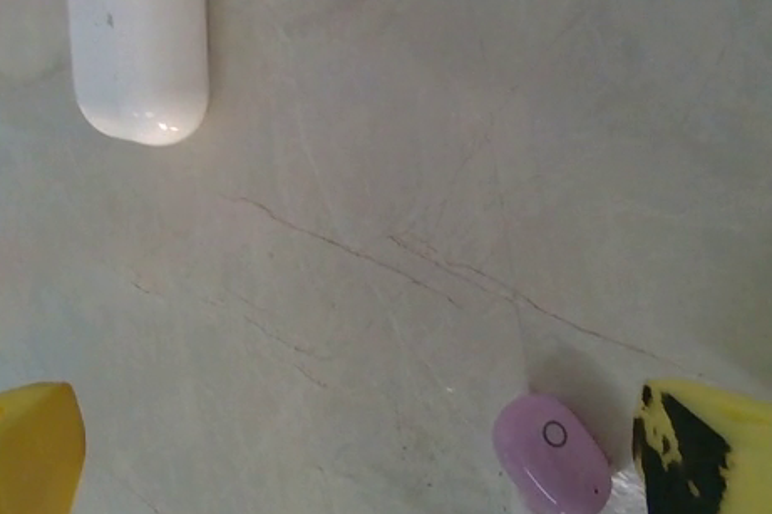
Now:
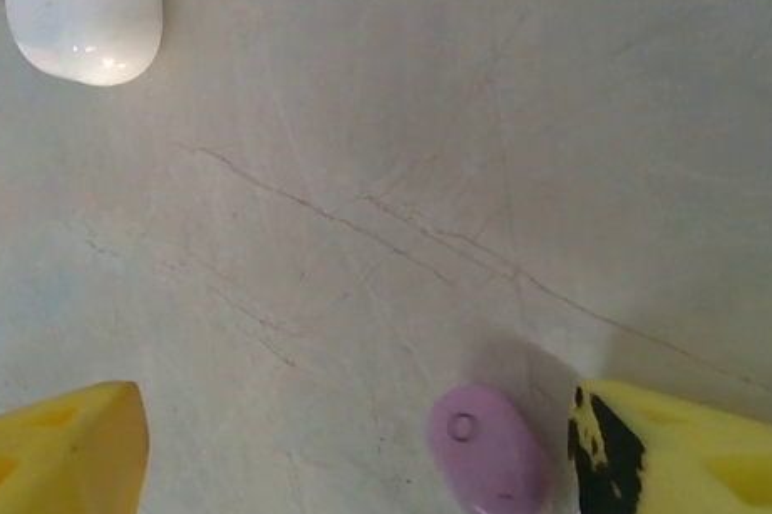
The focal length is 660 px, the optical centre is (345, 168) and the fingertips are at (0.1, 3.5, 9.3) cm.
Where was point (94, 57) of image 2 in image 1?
[151, 122]
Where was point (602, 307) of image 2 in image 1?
[585, 320]
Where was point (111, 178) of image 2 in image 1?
[157, 225]
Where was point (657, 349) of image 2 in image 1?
[631, 353]
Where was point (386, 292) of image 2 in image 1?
[406, 317]
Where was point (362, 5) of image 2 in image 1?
[382, 78]
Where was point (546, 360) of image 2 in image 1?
[542, 369]
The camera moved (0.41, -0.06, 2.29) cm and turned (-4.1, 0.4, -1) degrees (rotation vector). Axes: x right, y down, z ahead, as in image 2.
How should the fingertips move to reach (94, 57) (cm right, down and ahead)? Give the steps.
Match in image 1: (151, 122)
Lens distortion: small
Without the rotation = (151, 122) rotated by (4.1, -0.4, 1) degrees = (146, 71)
Shift in x = 146 - 94 = 52 px
Pixels from centre = 146 - 345 = -199 px
Depth = (focal length * move right - pixels from centre * move ahead) / shift = (660 * 0.41 - (-199) * 2.29) / 52 = (270.6 - (-455.71)) / 52 = 726.31 / 52 = 14.0 cm
Right of the camera = (x - centre x) * depth / focal length = (94 - 345) * 14.0 / 660 = -5.3 cm
Down from the camera = (y - centre y) * depth / focal length = (57 - 168) * 14.0 / 660 = -2.4 cm
From the fingertips = (right, down, depth) - fingertips = (-5.3, -2.4, 14.0) - (0.1, 3.5, 9.3) = (-5.4, -5.9, 4.7) cm
Between the fingers? no
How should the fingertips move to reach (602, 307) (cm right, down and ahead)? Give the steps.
Match in image 1: (585, 320)
Lens distortion: small
Without the rotation = (585, 320) rotated by (4.1, -0.4, 1) degrees = (574, 275)
Shift in y = 275 - 307 = -32 px
Pixels from centre = 275 - 168 = 107 px
Depth = (focal length * move down - pixels from centre * move ahead) / shift = (660 * (-0.06) - 107 * 2.29) / (-32) = (-39.6 - 245.03) / (-32) = -284.63 / (-32) = 8.9 cm
Right of the camera = (x - centre x) * depth / focal length = (602 - 345) * 8.9 / 660 = 3.5 cm
Down from the camera = (y - centre y) * depth / focal length = (307 - 168) * 8.9 / 660 = 1.9 cm
From the fingertips = (right, down, depth) - fingertips = (3.5, 1.9, 8.9) - (0.1, 3.5, 9.3) = (3.4, -1.6, -0.4) cm
Between the fingers? maybe
